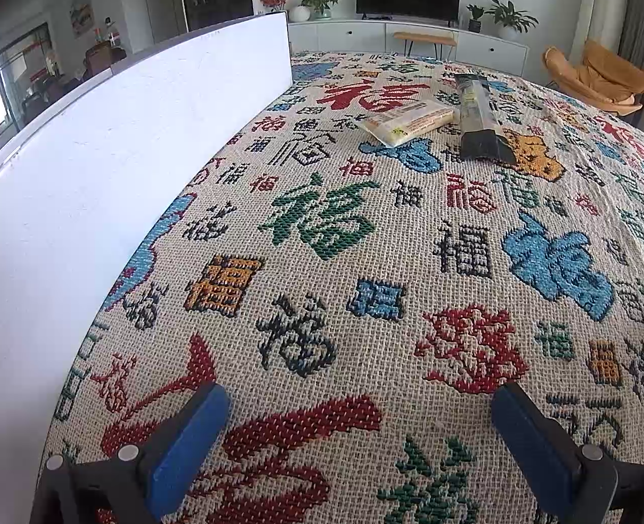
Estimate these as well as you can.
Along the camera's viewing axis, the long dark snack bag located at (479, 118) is twenty-two centimetres out.
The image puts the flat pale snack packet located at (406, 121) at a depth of twenty-one centimetres.
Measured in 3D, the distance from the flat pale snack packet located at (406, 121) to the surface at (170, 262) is nineteen centimetres.
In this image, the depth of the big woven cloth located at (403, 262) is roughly fourteen centimetres.
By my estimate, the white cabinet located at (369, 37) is two hundred thirteen centimetres from the camera.
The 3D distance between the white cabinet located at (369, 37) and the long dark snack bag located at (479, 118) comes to two hundred sixty-three centimetres.
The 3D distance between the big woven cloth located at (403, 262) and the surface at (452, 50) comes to two hundred seventy-three centimetres.
